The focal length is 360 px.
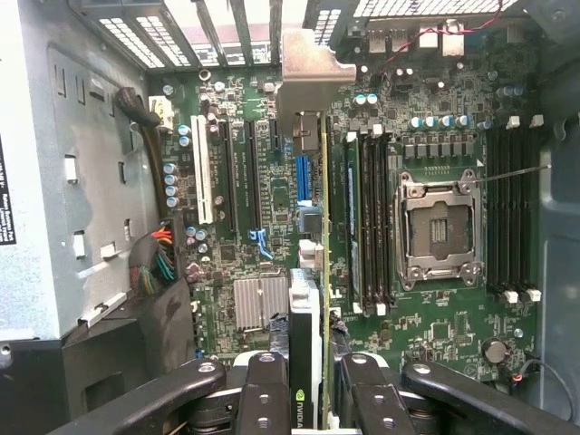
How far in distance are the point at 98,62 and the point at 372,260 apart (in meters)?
0.245

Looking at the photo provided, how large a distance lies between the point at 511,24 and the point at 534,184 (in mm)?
133

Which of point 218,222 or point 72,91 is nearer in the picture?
point 72,91

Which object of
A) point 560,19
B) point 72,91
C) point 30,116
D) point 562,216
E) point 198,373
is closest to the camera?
point 198,373

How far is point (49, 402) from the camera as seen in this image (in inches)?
6.24

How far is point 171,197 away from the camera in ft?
0.960

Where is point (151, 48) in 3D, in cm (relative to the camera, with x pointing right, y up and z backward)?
(-9.2, 11.7, -23.8)

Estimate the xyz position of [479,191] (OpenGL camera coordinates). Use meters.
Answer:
(0.164, 0.026, -0.305)

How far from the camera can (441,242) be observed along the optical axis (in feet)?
1.012

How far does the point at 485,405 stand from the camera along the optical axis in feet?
0.269

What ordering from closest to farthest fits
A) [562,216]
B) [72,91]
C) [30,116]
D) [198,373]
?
[198,373] < [30,116] < [72,91] < [562,216]

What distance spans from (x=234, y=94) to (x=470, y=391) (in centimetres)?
26.7

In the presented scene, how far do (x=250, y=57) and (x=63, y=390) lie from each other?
0.787 ft

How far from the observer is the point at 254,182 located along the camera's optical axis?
292 mm

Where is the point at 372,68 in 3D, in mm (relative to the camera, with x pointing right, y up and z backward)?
(68, 126, -291)

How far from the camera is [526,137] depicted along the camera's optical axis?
0.984 ft

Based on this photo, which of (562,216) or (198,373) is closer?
(198,373)

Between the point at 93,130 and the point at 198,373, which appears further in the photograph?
the point at 93,130

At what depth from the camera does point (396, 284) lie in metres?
0.313

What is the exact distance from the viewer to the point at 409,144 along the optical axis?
30.0 cm

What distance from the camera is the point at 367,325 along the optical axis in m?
0.316

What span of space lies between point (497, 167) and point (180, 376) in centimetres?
30.9
